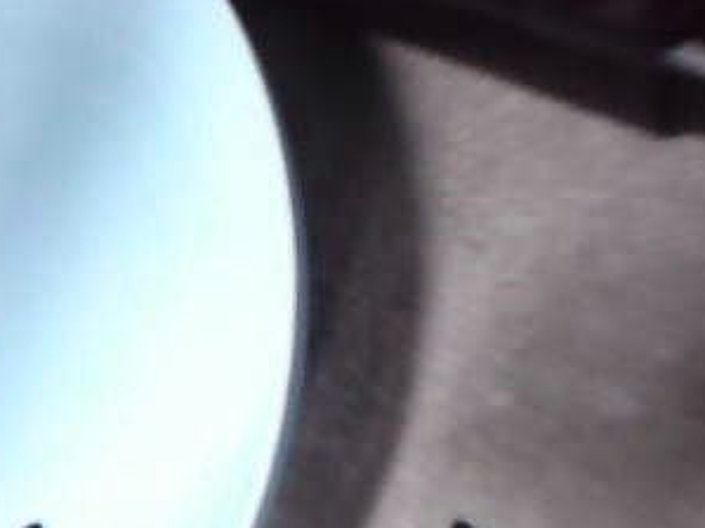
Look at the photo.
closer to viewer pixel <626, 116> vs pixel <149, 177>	pixel <626, 116>
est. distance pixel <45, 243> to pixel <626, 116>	12.2 cm
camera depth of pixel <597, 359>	17.1 cm
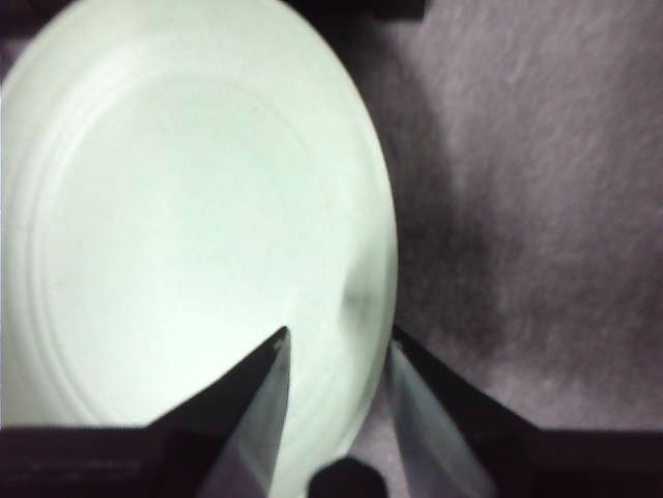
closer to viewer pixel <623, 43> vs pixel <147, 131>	pixel <623, 43>
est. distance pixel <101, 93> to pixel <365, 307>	14.4 cm
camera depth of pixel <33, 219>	20.9 cm
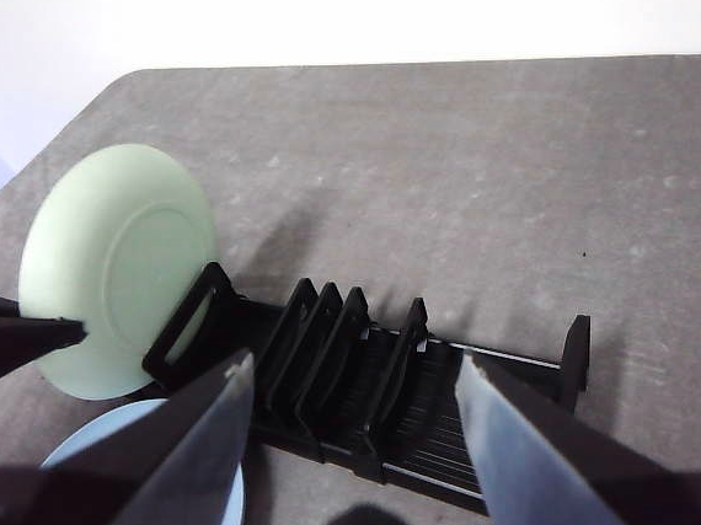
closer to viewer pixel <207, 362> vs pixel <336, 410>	pixel <336, 410>
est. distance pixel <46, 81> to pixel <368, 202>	84.0 cm
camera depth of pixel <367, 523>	38.0 cm
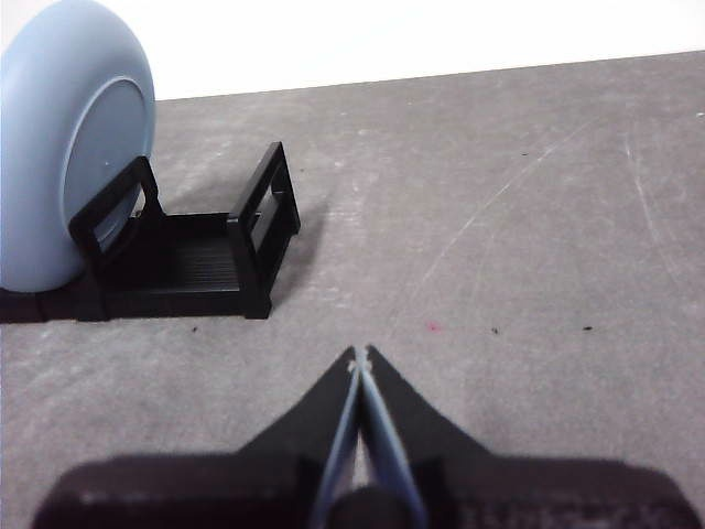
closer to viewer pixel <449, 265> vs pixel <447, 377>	pixel <447, 377>
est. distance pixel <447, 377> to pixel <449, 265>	10.4 cm
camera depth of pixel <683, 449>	22.7 cm
